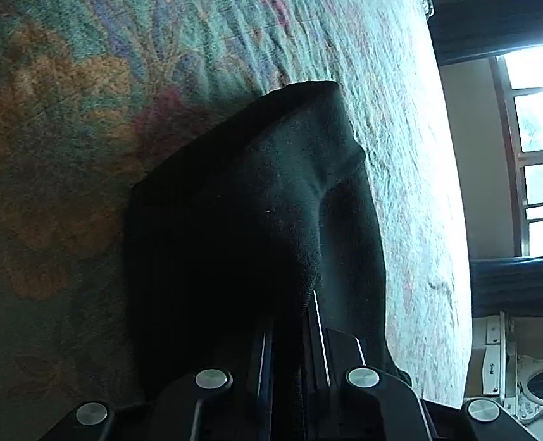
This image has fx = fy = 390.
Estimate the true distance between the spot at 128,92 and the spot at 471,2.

Straight line: 3.106 m.

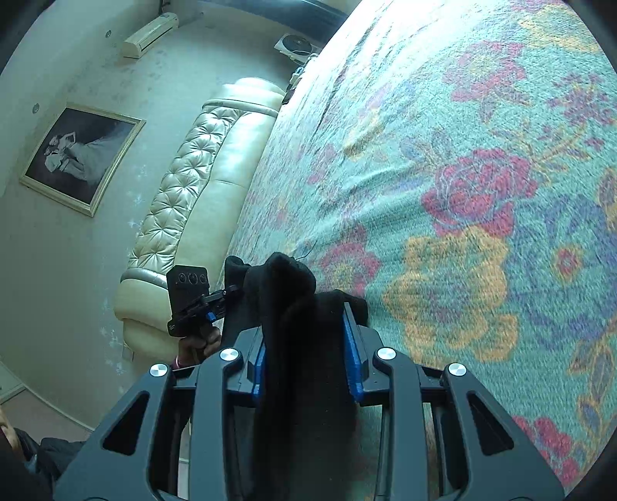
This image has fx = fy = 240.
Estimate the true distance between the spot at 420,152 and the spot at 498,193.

Straight line: 0.071 m.

